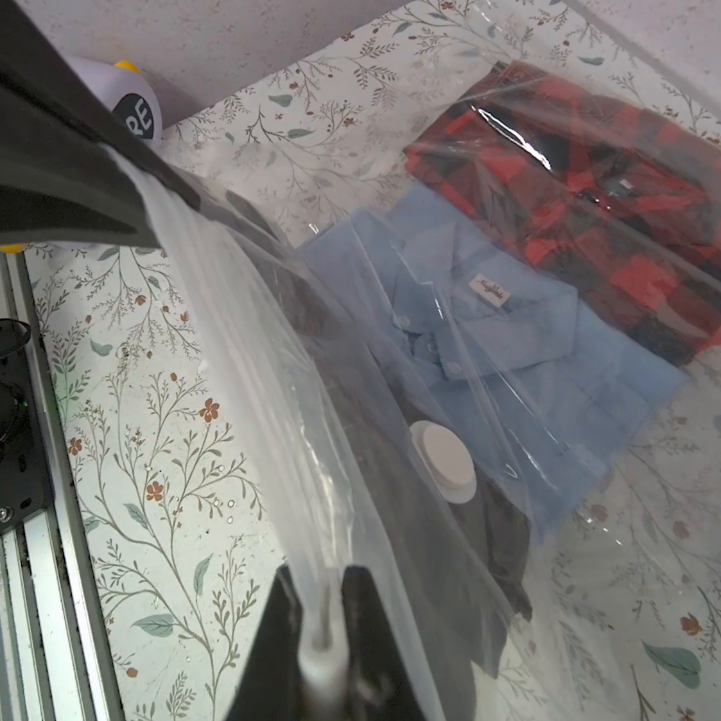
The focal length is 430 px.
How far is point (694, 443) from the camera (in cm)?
32.8
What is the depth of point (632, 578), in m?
0.302
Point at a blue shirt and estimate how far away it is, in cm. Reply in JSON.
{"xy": [506, 361], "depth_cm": 36.0}
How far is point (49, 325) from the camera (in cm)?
45.6
